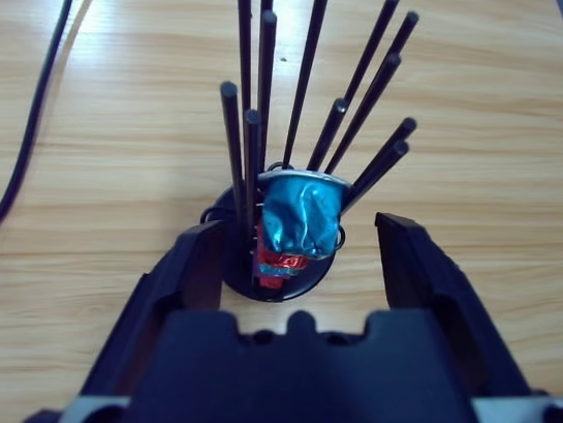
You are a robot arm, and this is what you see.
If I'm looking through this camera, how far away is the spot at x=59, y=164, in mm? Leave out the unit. 265
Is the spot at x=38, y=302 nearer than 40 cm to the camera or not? yes
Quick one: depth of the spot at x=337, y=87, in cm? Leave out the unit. 32.1
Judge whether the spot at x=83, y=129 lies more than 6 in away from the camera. yes
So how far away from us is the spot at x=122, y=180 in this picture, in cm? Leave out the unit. 26.7
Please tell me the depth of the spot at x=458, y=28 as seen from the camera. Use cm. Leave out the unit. 36.6
